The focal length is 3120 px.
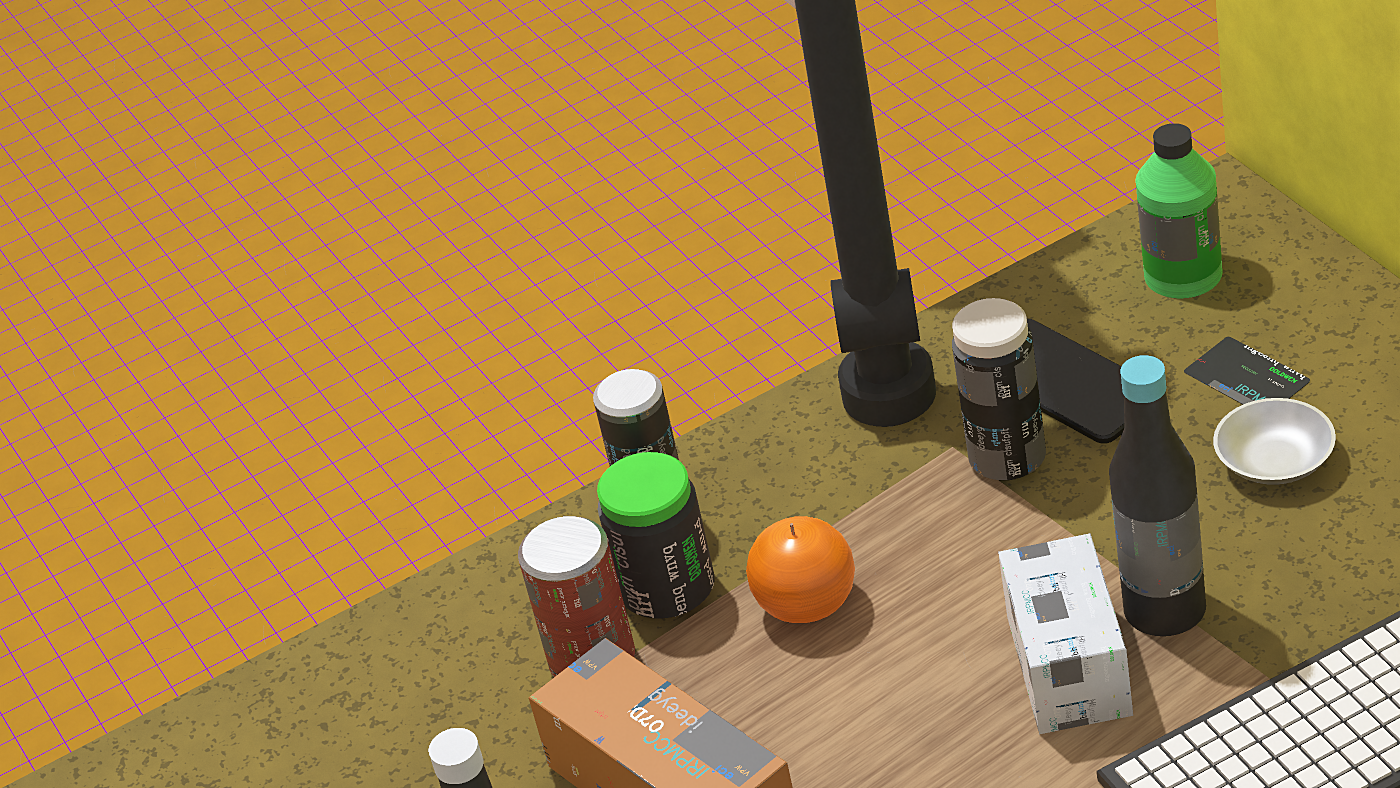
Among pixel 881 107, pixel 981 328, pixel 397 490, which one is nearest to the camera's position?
pixel 981 328

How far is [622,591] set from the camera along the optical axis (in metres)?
2.347

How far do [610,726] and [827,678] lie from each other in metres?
0.189

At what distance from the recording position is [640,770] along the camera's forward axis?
2138mm

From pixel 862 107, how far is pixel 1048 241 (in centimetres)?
176.5

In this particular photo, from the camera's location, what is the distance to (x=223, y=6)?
4804mm

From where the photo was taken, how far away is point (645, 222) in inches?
166.25

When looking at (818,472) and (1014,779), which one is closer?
(1014,779)

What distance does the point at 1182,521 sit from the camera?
2.186m

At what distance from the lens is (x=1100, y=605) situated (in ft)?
7.189

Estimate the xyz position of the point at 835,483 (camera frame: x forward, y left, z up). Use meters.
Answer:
(2.435, -0.106, -0.070)

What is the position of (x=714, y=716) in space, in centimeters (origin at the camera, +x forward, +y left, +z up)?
(216.5, -1.0, -22.4)

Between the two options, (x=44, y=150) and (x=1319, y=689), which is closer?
(x=1319, y=689)

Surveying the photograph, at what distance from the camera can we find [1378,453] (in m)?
2.361

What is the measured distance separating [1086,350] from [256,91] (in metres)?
2.368

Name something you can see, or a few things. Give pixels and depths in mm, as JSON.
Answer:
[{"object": "card", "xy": [1245, 373], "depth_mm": 2451}, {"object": "box", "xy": [1066, 634], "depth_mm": 2176}]

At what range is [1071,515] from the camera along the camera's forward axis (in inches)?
93.12

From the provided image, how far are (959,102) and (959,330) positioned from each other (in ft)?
6.634
